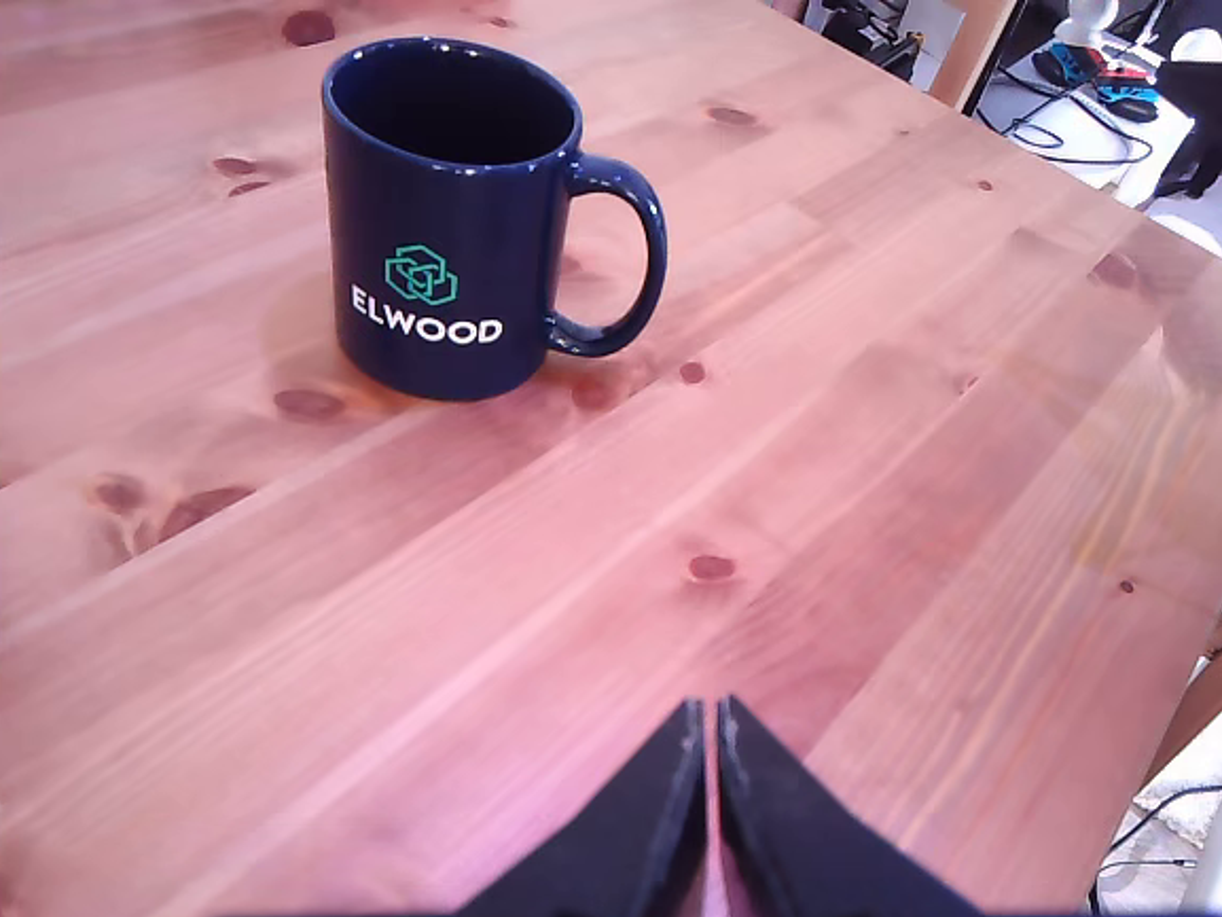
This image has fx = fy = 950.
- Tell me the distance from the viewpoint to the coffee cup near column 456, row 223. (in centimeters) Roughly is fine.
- 30 cm.
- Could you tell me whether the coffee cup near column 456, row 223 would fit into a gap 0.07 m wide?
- No.
